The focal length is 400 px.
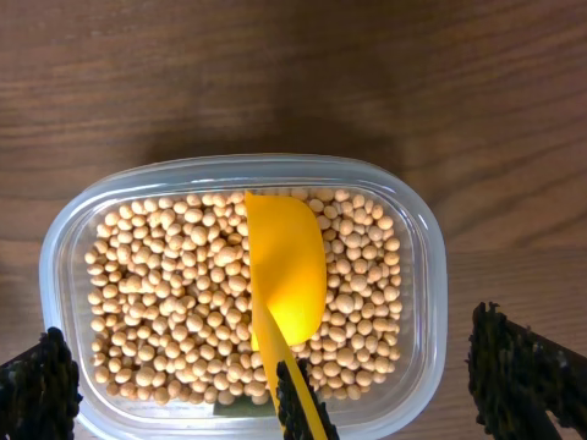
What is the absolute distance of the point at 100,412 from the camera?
161mm

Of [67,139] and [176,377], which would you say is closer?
[176,377]

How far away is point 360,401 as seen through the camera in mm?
175

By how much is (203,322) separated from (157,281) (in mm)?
27

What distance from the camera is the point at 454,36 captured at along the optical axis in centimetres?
21.7

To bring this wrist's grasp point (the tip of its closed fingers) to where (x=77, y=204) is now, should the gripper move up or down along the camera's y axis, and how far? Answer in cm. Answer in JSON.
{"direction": "up", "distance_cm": 4.0}

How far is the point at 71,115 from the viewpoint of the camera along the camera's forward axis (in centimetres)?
20.9

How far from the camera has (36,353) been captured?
0.077 m

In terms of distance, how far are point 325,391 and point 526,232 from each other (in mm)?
147

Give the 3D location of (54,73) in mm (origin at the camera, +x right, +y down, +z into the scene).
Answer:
(-131, -80, 205)

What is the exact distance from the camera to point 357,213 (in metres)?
0.170

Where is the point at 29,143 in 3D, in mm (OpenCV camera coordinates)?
(-148, -43, 209)

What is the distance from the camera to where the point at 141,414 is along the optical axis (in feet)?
0.553

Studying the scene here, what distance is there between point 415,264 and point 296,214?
0.054 m

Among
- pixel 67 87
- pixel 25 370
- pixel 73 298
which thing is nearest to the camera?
pixel 25 370

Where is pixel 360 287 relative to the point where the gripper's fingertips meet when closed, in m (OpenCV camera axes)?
(0.037, -0.005, 0.079)

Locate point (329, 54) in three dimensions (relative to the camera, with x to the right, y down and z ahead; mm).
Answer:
(19, -89, 214)

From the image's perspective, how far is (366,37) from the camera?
214 mm

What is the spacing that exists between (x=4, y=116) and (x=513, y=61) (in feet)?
0.918

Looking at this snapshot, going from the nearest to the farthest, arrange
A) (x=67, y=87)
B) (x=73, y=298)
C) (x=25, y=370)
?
(x=25, y=370) → (x=73, y=298) → (x=67, y=87)

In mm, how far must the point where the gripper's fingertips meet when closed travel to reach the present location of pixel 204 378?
92

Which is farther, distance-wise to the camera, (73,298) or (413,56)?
(413,56)

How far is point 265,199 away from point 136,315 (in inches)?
3.05

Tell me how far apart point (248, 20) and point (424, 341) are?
17.9cm

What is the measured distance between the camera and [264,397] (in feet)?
0.572

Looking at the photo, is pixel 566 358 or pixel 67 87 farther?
pixel 67 87

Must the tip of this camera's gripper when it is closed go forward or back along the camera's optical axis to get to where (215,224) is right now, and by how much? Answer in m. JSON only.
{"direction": "forward", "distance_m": 0.074}
